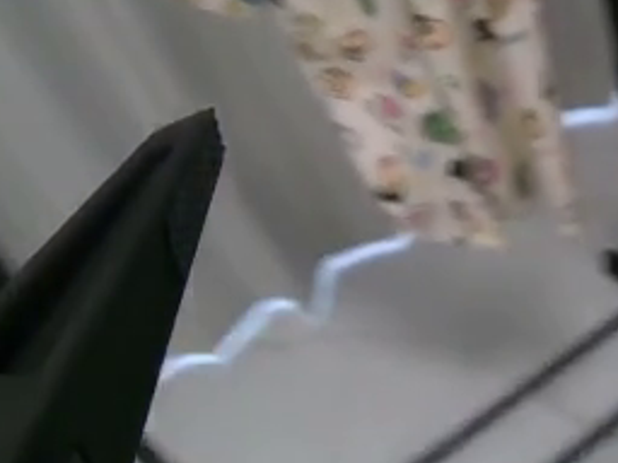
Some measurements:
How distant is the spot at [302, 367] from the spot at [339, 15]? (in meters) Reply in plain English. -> Around 0.83m, point to point.
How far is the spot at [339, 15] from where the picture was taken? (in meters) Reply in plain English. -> About 0.82m.
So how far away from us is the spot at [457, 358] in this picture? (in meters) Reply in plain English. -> Depth: 1.35m.
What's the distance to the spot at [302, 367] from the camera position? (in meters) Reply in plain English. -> It's about 1.49m away.
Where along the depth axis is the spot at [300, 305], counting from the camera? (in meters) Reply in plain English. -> Looks like 1.60m.
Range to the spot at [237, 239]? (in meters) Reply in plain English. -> 1.54m.
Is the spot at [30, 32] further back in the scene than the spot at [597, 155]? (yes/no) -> no
